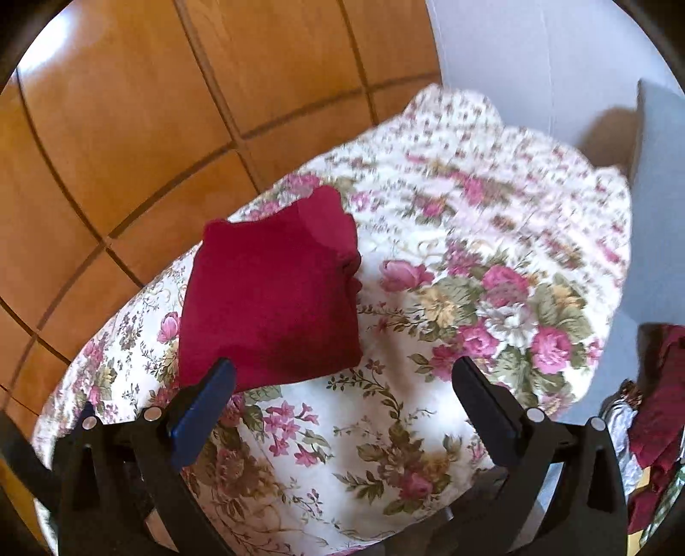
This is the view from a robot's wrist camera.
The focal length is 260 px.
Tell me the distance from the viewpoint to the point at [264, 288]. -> 27.5 centimeters
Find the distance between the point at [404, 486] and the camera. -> 18.7 centimeters
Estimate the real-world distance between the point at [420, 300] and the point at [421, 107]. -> 68.9 centimeters
